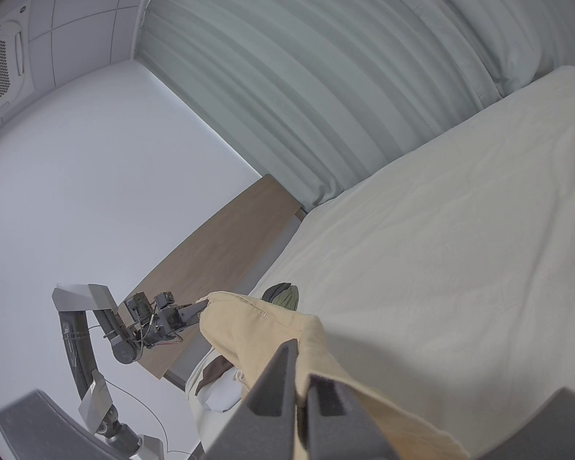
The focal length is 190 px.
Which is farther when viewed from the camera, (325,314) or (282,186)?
(282,186)

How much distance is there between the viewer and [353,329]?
1.105ft

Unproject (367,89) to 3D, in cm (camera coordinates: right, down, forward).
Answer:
(40.2, -74.0, 82.3)

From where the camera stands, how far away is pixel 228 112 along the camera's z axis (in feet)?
4.27

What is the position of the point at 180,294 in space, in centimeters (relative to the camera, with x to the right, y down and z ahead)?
(-57.5, 33.6, 91.2)

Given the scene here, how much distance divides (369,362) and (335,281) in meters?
0.28

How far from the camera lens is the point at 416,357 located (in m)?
0.20

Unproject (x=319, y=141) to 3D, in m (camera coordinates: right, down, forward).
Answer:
(0.200, -0.579, 1.178)

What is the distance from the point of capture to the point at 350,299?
0.41 metres

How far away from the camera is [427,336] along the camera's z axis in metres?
0.21

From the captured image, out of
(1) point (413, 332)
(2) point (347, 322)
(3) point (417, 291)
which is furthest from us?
(2) point (347, 322)

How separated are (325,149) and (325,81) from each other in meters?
0.42

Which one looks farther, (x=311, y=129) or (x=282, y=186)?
(x=282, y=186)

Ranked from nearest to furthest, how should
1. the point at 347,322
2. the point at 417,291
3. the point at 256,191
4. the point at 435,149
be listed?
1. the point at 417,291
2. the point at 347,322
3. the point at 435,149
4. the point at 256,191

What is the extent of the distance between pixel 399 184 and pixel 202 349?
1213 millimetres

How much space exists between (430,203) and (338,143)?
0.84 meters

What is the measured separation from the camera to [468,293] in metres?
0.20

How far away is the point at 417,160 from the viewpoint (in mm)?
727

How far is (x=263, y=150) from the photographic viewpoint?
1.38 meters

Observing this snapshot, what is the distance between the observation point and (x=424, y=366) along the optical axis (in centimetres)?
17.8

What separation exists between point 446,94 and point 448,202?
755 mm

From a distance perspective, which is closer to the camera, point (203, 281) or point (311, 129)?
point (203, 281)

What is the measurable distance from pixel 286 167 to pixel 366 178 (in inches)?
23.16
